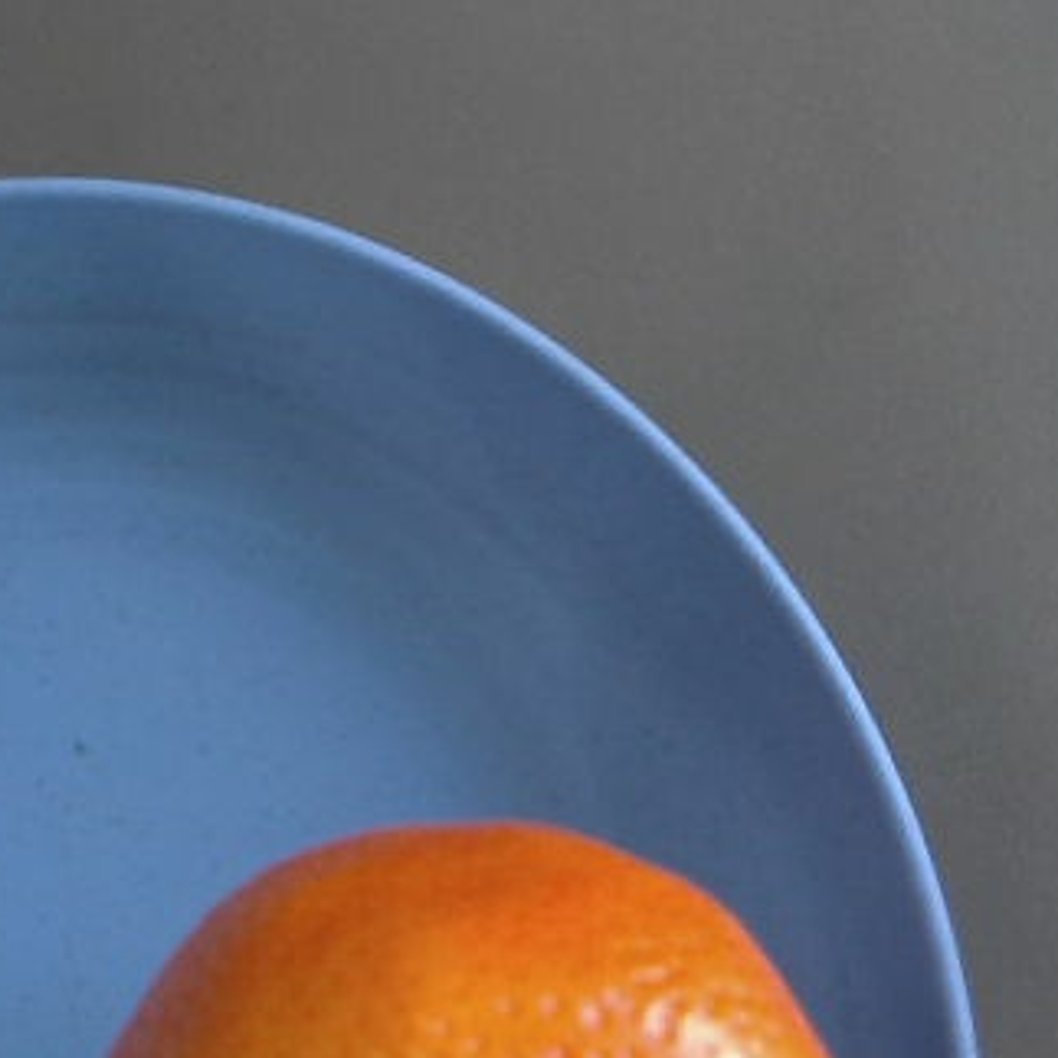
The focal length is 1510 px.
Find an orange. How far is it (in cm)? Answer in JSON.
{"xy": [492, 981], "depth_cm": 11.8}
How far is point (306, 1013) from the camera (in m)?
0.119
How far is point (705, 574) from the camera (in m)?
0.189
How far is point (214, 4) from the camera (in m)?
0.235
